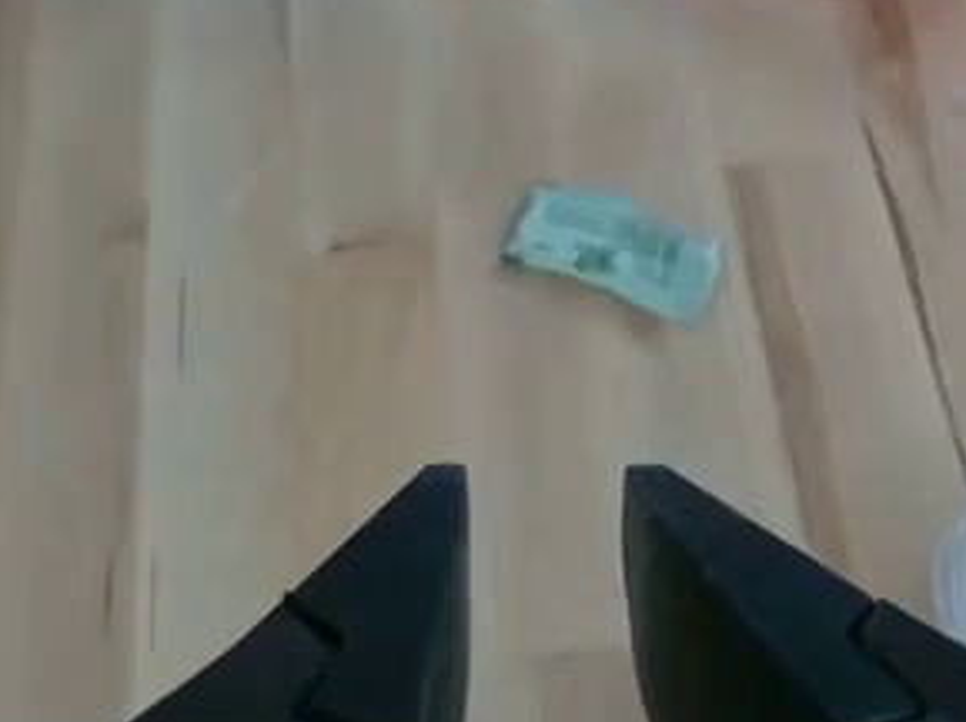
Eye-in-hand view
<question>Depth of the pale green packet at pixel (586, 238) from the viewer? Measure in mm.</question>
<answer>317</answer>
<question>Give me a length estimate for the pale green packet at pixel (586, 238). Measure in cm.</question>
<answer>6.0</answer>
